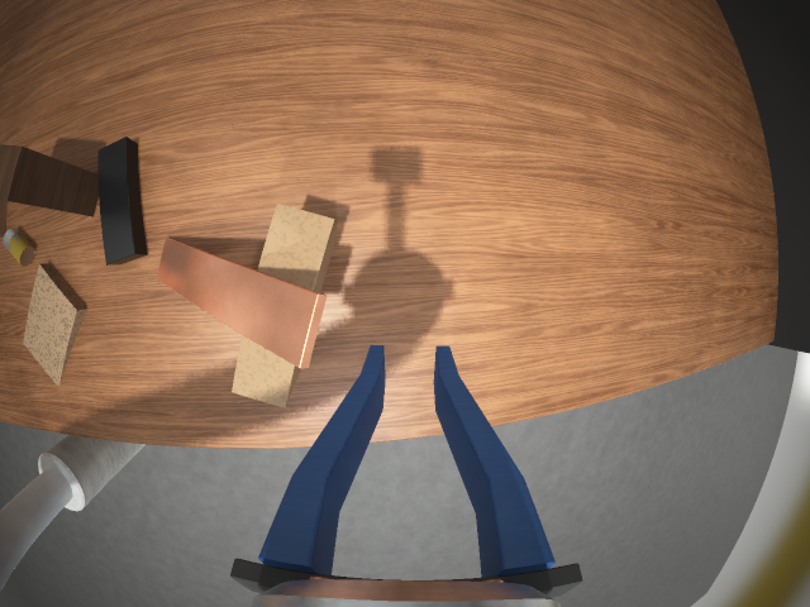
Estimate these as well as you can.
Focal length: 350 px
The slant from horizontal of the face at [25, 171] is 90°.
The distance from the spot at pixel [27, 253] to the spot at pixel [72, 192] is 0.126 m.
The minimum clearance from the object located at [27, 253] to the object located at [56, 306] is 0.031 m.
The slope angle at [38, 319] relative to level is 9°.
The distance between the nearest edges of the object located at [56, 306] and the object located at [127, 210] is 0.067 m.
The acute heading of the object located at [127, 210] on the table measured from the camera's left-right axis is 78°.
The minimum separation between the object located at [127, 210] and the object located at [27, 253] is 0.134 m.
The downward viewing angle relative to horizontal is 79°.
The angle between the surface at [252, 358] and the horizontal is 0°.
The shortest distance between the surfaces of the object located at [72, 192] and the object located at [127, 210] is 0.009 m.
